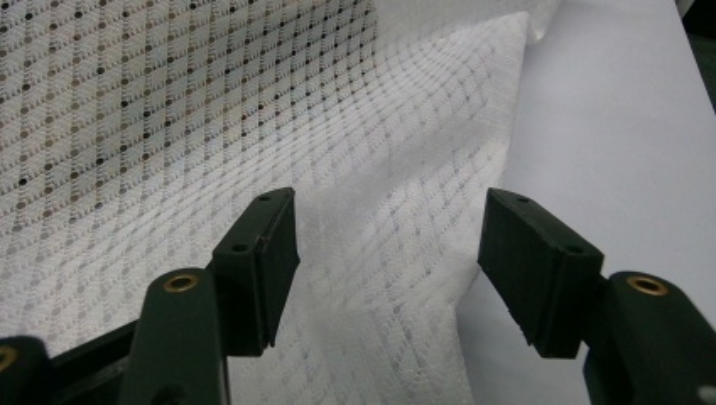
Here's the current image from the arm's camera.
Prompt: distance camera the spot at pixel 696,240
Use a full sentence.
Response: The camera depth at the spot at pixel 696,240 is 13.0 centimetres.

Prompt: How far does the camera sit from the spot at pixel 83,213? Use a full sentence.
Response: The distance between the lens and the spot at pixel 83,213 is 14.4 centimetres.

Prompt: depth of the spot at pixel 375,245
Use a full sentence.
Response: The picture puts the spot at pixel 375,245 at a depth of 13.4 centimetres.

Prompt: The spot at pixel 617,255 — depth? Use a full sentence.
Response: In camera coordinates, the spot at pixel 617,255 has a depth of 12.8 centimetres.

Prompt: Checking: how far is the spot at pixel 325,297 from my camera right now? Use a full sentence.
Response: The spot at pixel 325,297 appears at a camera distance of 11.9 centimetres.

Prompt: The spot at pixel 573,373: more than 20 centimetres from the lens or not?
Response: no

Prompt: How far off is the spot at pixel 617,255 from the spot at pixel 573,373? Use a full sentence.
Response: The spot at pixel 573,373 and the spot at pixel 617,255 are 4.7 centimetres apart.

